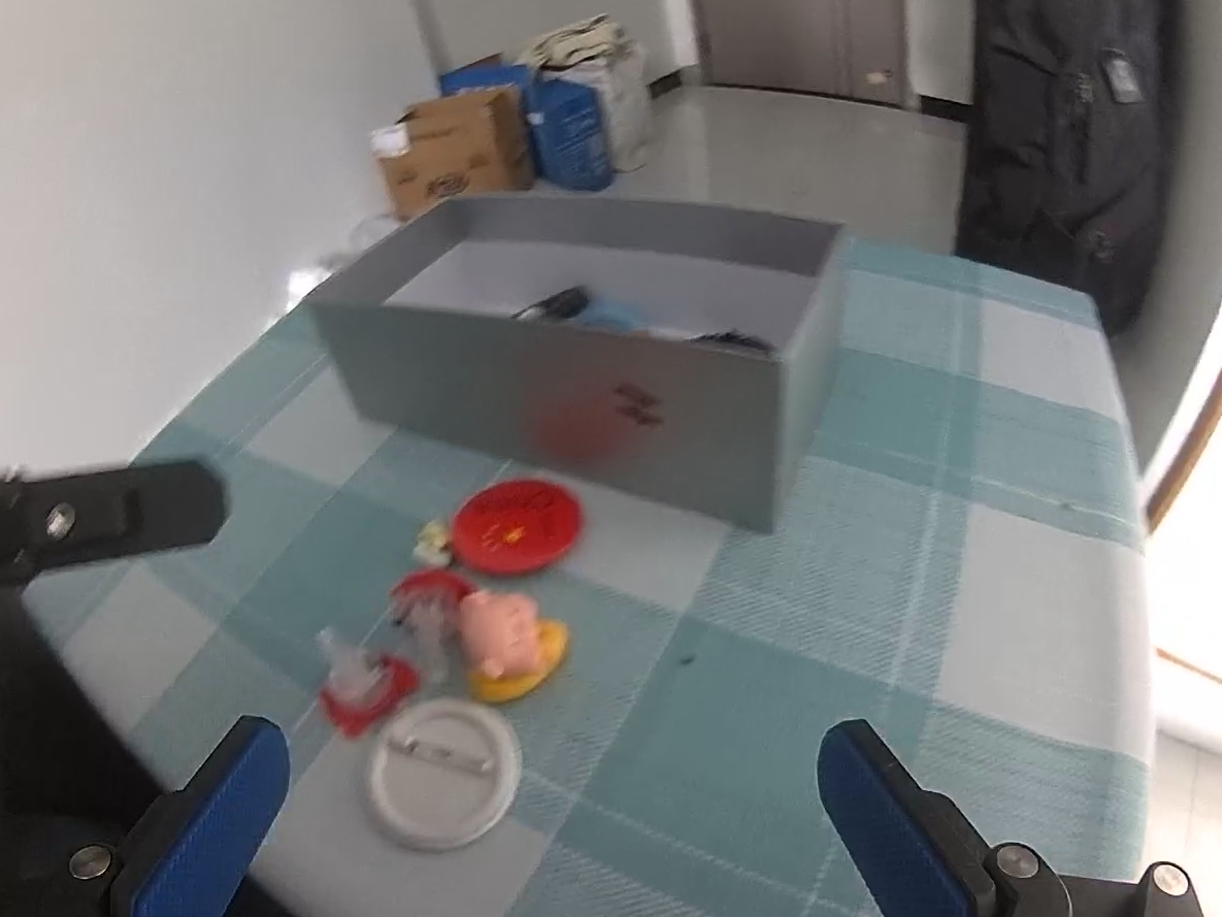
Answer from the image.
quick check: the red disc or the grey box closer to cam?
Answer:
Comparing the red disc and the grey box, the smaller distance from the camera belongs to the grey box.
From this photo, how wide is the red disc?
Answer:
A grasp on the red disc requires a jaw opening of about 42 millimeters.
